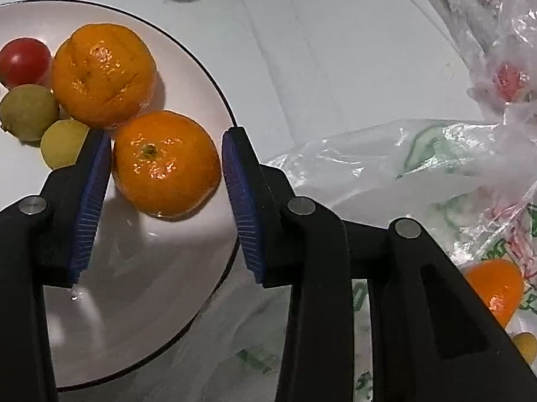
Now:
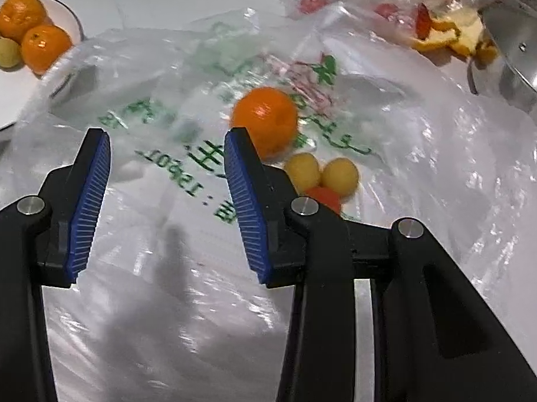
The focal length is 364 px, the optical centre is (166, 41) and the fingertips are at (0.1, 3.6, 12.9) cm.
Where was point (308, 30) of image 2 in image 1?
out of view
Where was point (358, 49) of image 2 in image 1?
out of view
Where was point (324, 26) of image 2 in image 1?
out of view
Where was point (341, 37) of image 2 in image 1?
out of view
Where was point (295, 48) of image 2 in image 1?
[525, 188]
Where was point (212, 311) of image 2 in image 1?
out of view
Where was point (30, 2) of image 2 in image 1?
[127, 49]
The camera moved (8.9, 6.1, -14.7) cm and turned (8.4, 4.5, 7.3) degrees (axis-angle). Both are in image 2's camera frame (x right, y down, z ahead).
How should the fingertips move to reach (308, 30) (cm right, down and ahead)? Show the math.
Same point in image 1: out of view, so can't triangulate
Estimated depth ≈ 25.2 cm
Right of the camera ≈ 10.4 cm
Down from the camera ≈ -0.8 cm
From the fingertips = (right, down, depth) − fingertips = (10.4, -0.8, 25.2) − (0.1, 3.6, 12.9) = (10.3, -4.4, 12.3) cm
Would the fingertips close on that exact spot? no
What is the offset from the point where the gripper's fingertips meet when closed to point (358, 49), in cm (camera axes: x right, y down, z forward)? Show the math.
Same point in image 1: out of view, so can't triangulate
Estimated depth ≈ 21.9 cm
Right of the camera ≈ 12.9 cm
Down from the camera ≈ 0.5 cm
From the fingertips = (right, down, depth) − fingertips = (12.9, 0.5, 21.9) − (0.1, 3.6, 12.9) = (12.8, -3.1, 9.0) cm
Would the fingertips close on that exact spot? no
